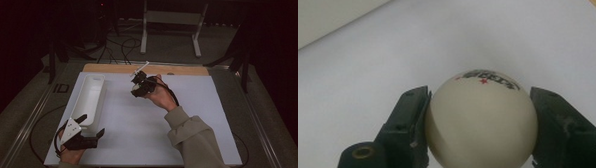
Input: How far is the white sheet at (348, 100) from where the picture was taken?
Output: 10.1 inches
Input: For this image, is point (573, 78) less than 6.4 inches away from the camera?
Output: no
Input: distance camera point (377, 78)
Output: 10.4 inches
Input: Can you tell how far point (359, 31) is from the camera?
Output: 11.1 inches
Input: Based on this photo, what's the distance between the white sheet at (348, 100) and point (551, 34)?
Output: 9.0 inches
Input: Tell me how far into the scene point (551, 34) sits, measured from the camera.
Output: 11.5 inches
